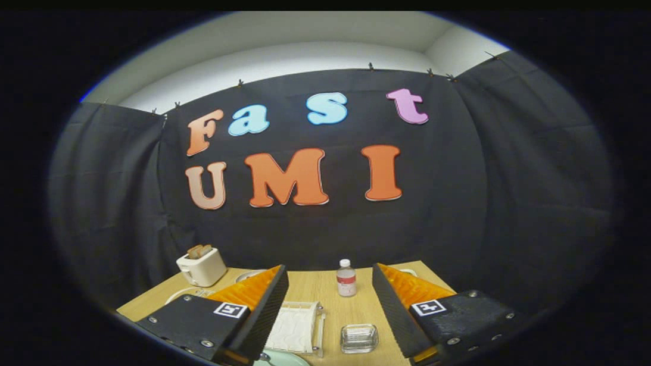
Which has the larger depth value, the surface at 299,117 or the white dish rack at 295,327? Format: JSON
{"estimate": "surface at 299,117"}

What's the depth of the white toaster at 201,266 in this frame? Use centimeters. Format: JSON
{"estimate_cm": 55.8}

does the surface at 307,199 exceed 30 cm in distance from the camera
Format: JSON
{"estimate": true}

Say the depth of the surface at 380,146. Use centimeters. Format: JSON
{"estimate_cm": 72.7}

Looking at this photo, what's the depth of the surface at 330,182? Use centimeters. Format: JSON
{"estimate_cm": 74.7}

Depth to the surface at 339,155, please. Use centimeters. Format: JSON
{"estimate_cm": 74.1}

what is distance of the surface at 210,205 to the camera
Use centimeters. Format: JSON
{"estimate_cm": 80.9}

